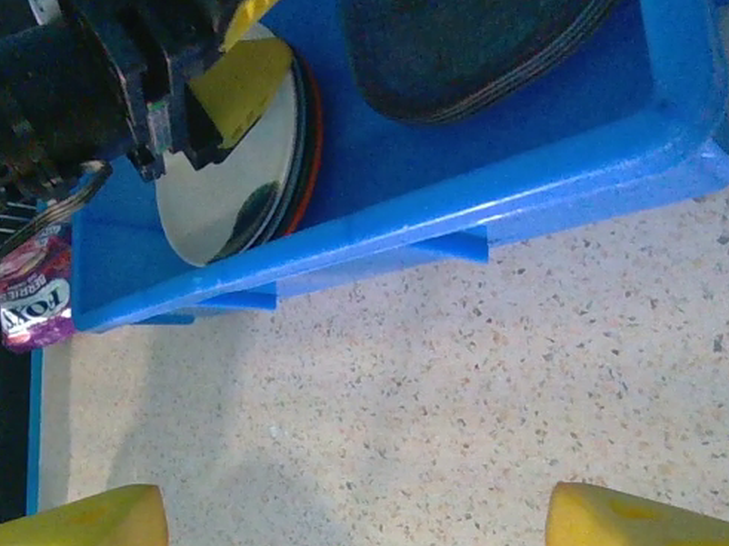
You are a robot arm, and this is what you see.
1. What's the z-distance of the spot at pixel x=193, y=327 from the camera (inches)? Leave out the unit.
17.4
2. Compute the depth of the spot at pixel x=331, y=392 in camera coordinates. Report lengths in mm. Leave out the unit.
330
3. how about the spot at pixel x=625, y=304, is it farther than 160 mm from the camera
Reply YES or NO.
YES
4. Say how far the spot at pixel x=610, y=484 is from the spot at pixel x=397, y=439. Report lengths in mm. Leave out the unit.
107
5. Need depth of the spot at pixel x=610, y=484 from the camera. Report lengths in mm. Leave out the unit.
220
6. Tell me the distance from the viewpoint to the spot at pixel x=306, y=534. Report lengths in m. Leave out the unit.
0.333
